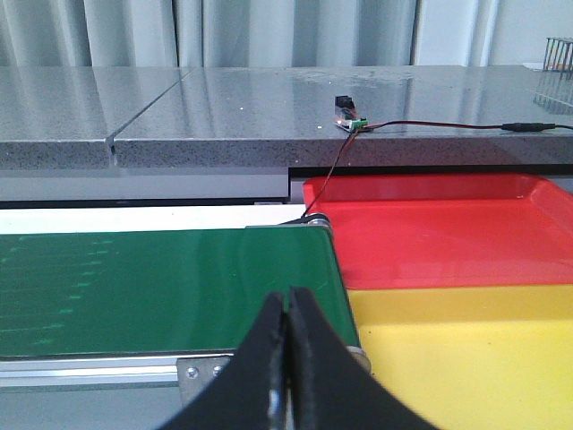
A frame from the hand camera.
(1) To point the jaws dead-on at the yellow tray at [466, 350], how much should they move horizontally and vertically in the gripper frame? (in cm) No need to be exact. Return JSON. Use signs: + is right and up.
Solution: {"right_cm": 14, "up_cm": -16}
(2) Is the red tray at [448, 228] positioned to the left or right of the gripper in this frame? Return JSON.
Solution: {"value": "right"}
(3) Suppose you drive the end effector forward by 8 cm. Would you still come up short of the yellow tray at [466, 350]? Return JSON.
Solution: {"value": true}
(4) How deep is the red tray at [448, 228] relative to the fingertips, in the gripper's pointing direction? (in cm) No need to be exact. Return JSON.
Solution: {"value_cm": 38}
